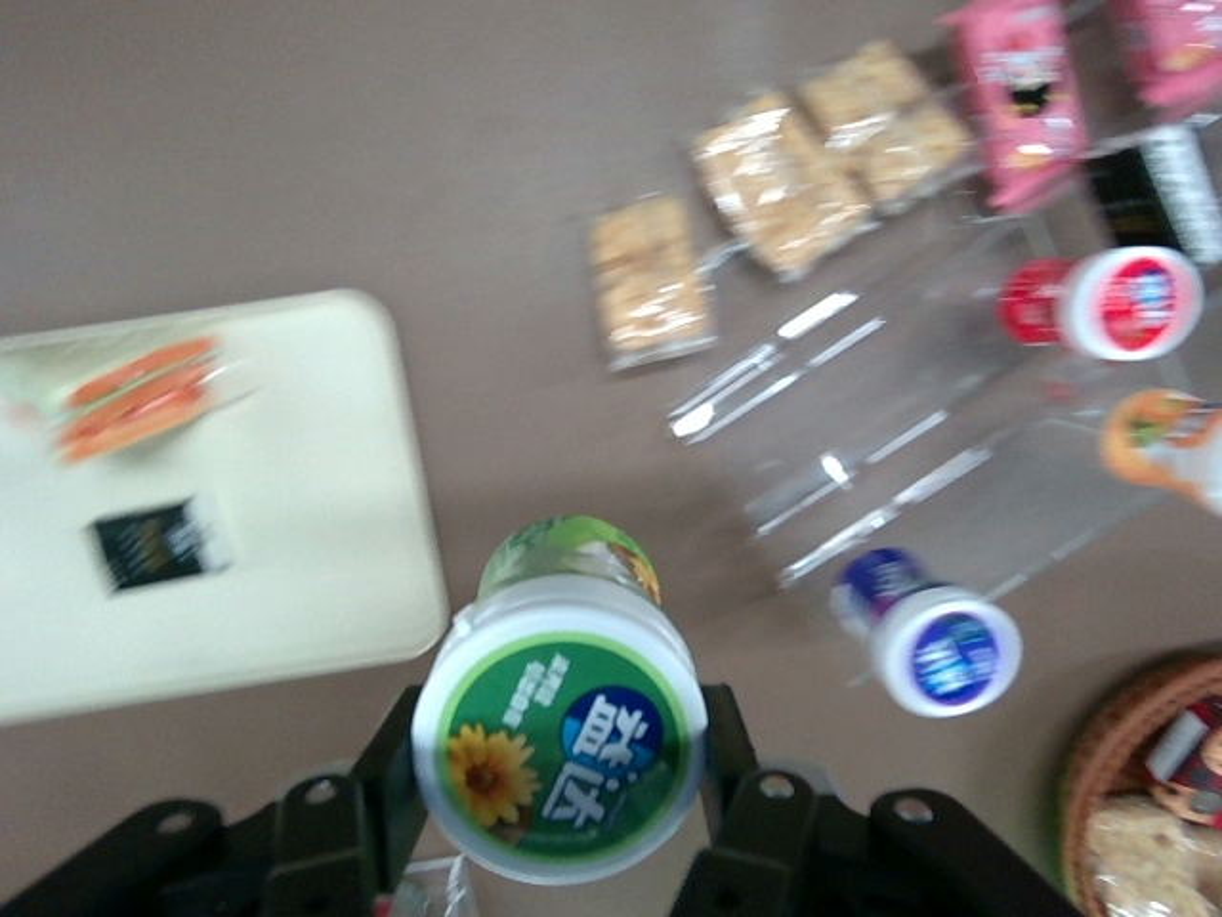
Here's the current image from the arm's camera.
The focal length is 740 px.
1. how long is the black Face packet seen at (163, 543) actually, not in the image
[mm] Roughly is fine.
83
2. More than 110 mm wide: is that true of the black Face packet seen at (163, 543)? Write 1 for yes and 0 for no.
0
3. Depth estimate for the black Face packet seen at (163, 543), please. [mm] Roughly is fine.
503
